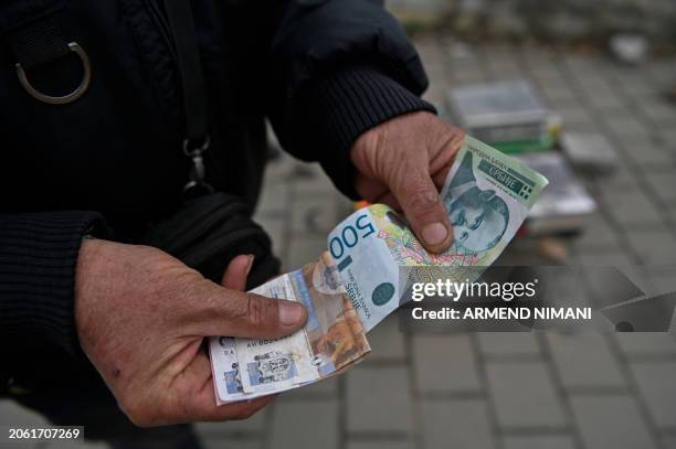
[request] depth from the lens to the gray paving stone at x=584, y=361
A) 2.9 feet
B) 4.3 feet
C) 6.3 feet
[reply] C) 6.3 feet
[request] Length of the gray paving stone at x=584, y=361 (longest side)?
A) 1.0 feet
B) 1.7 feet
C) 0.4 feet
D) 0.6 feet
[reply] D) 0.6 feet
